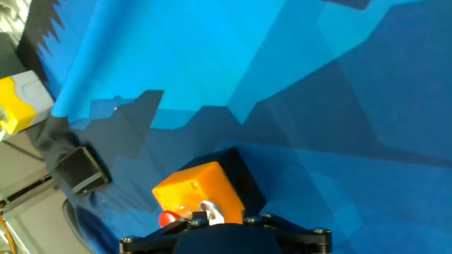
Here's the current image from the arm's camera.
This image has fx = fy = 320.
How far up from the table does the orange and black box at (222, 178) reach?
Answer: Roughly 2.6 inches.
